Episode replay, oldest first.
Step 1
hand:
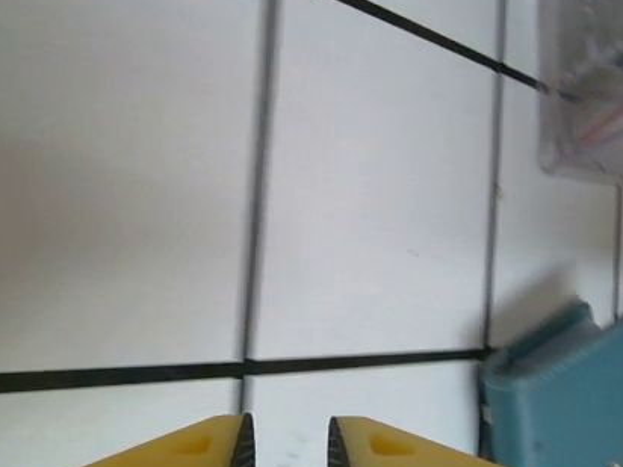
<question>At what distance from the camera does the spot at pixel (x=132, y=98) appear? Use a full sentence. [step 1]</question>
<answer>The range from the camera to the spot at pixel (x=132, y=98) is 4.9 in.</answer>
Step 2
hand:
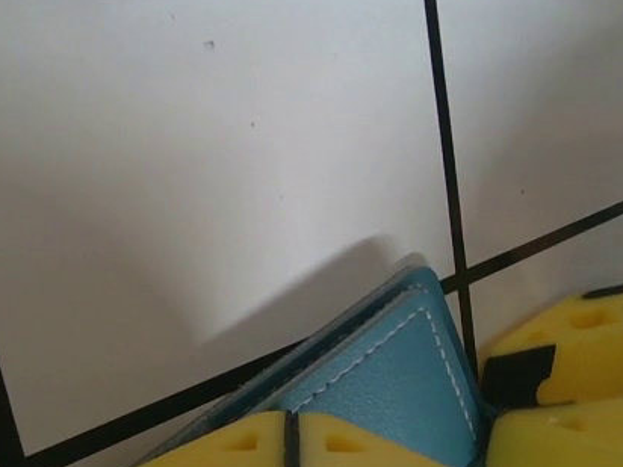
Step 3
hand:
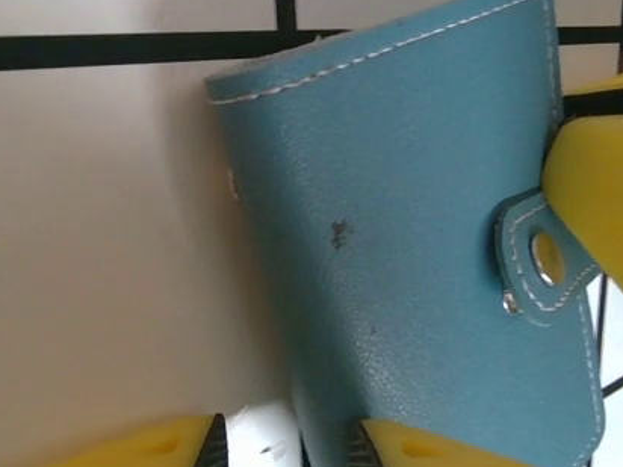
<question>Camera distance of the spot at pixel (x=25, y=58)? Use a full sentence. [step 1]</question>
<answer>The spot at pixel (x=25, y=58) appears at a camera distance of 4.3 in.</answer>
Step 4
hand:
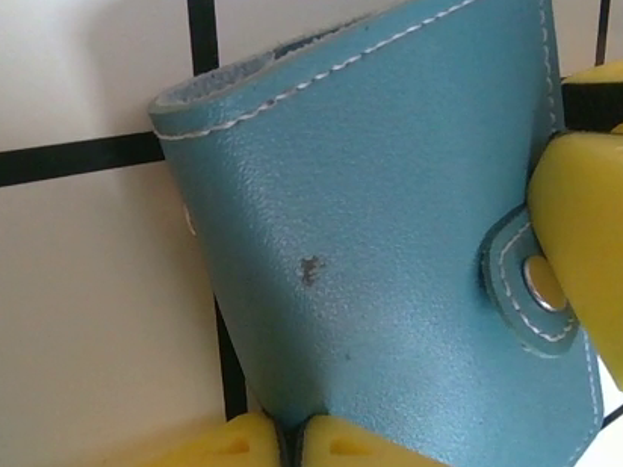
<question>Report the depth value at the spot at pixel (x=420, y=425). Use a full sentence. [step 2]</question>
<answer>In camera coordinates, the spot at pixel (x=420, y=425) has a depth of 4.6 in.</answer>
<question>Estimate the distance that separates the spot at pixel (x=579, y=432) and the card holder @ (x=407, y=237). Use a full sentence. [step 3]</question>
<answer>The distance separating the spot at pixel (x=579, y=432) and the card holder @ (x=407, y=237) is roughly 3.1 in.</answer>
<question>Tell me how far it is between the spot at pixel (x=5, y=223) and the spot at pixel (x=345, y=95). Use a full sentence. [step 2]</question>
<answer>The spot at pixel (x=5, y=223) and the spot at pixel (x=345, y=95) sit about 2.6 in from each other.</answer>
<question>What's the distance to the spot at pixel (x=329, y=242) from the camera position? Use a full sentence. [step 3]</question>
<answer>Along the camera's viewing axis, the spot at pixel (x=329, y=242) is 3.4 in out.</answer>
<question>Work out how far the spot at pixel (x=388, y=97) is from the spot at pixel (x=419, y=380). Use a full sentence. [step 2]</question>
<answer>The actual distance between the spot at pixel (x=388, y=97) and the spot at pixel (x=419, y=380) is close to 2.2 in.</answer>
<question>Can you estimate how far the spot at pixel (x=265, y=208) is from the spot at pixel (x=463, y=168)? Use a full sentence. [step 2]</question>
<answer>Measured in 3D, the distance from the spot at pixel (x=463, y=168) to the spot at pixel (x=265, y=208) is 2.2 in.</answer>
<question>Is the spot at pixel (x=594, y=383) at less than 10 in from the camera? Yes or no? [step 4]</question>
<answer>Yes</answer>
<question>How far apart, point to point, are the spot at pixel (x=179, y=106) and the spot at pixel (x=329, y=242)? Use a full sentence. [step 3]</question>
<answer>The straight-line distance between the spot at pixel (x=179, y=106) and the spot at pixel (x=329, y=242) is 1.1 in.</answer>
